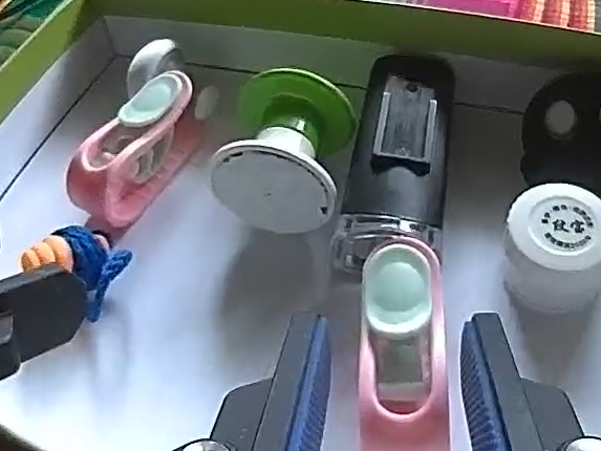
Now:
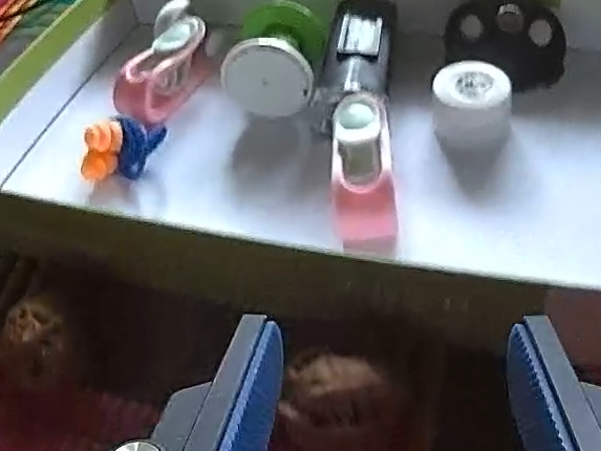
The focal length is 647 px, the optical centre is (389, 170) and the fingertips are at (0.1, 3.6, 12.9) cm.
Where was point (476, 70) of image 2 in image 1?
[569, 200]
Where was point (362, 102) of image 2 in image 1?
[406, 255]
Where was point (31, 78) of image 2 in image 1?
out of view
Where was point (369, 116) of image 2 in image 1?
[416, 287]
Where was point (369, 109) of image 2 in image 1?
[416, 270]
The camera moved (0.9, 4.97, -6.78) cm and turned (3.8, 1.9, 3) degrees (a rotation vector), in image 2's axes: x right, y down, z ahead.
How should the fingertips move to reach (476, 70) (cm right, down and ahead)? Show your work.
Match in image 1: (569, 200)
Lens distortion: small
With the camera's turn undone = (569, 200) rotated by (-3.8, -1.9, -3) degrees = (549, 234)
Parallax in y = 234 − 70 = 164 px
Pixels from centre = 234 − 170 = 64 px
Depth = (focal length × move down − pixels from centre × move ahead) / parallax = (647 × 4.97 − 64 × (-6.78)) / 164 = (3215.59 − (-433.92)) / 164 = 3649.51 / 164 = 22.3 cm
Right of the camera = (x − centre x) × depth / focal length = (476 − 389) × 22.3 / 647 = 3.0 cm
Down from the camera = (y − centre y) × depth / focal length = (70 − 170) × 22.3 / 647 = -3.4 cm
From the fingertips = (right, down, depth) − fingertips = (3.0, -3.4, 22.3) − (0.1, 3.6, 12.9) = (2.9, -7.0, 9.4) cm
Between the fingers? no
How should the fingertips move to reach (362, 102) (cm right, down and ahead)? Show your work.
Match in image 1: (406, 255)
Lens distortion: small
With the camera's turn undone = (406, 255) rotated by (-3.8, -1.9, -3) degrees = (390, 299)
Parallax in y = 299 − 102 = 197 px
Pixels from centre = 299 − 170 = 129 px
Depth = (focal length × move down − pixels from centre × move ahead) / parallax = (647 × 4.97 − 129 × (-6.78)) / 197 = (3215.59 − (-874.62)) / 197 = 4090.21 / 197 = 20.8 cm
Right of the camera = (x − centre x) × depth / focal length = (362 − 389) × 20.8 / 647 = -0.9 cm
Down from the camera = (y − centre y) × depth / focal length = (102 − 170) × 20.8 / 647 = -2.2 cm
From the fingertips = (right, down, depth) − fingertips = (-0.9, -2.2, 20.8) − (0.1, 3.6, 12.9) = (-1.0, -5.8, 7.9) cm
Between the fingers? no
